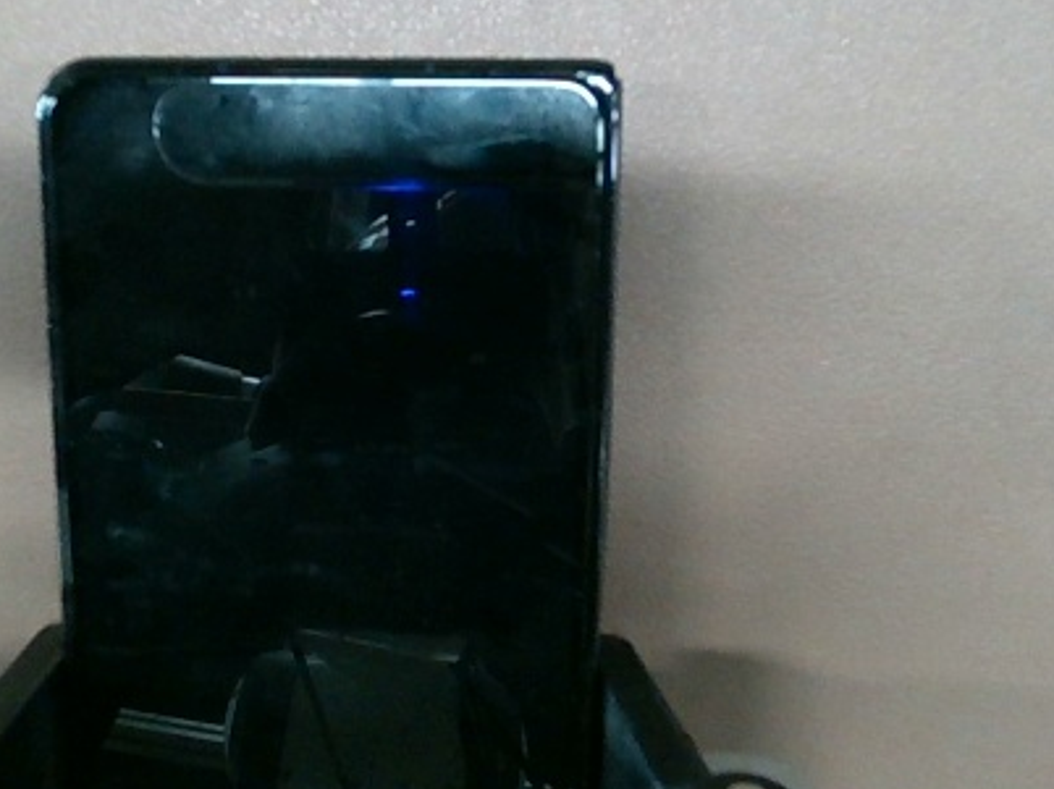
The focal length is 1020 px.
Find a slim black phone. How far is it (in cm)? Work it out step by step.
Position in the image: (331, 273)
Edge pixels: (58, 481), (601, 481)
Span in the image = 601 - 58 = 543 px
True span ≈ 6.7 cm
Distance = focal length * true span / span in the image = 1020 * 6.7 / 543 = 12.6 cm
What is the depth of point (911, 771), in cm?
14.4
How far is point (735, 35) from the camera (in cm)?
12.7
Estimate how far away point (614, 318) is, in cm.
12.2
